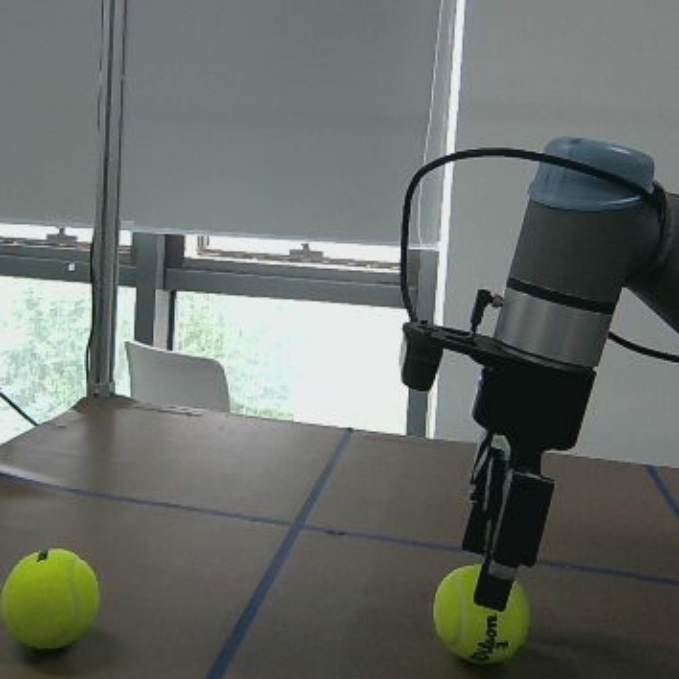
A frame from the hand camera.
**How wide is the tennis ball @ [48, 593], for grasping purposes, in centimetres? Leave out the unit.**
6.8

